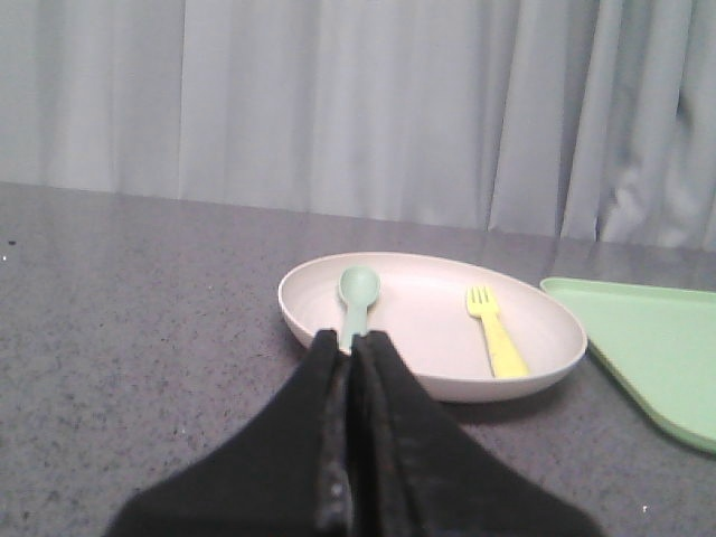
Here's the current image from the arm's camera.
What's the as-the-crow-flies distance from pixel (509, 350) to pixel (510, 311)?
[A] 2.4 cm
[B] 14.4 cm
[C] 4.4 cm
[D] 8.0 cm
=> D
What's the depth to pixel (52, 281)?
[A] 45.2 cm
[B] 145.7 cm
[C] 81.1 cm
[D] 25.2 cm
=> A
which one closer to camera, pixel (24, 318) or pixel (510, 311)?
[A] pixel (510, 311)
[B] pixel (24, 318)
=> B
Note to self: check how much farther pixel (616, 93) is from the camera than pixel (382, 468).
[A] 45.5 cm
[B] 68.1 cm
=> B
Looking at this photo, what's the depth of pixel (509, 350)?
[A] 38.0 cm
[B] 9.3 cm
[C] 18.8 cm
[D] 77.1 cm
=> A
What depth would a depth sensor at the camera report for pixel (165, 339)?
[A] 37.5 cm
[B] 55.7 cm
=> A
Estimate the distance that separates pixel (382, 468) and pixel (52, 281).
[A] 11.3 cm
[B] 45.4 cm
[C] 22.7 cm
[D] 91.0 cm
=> B
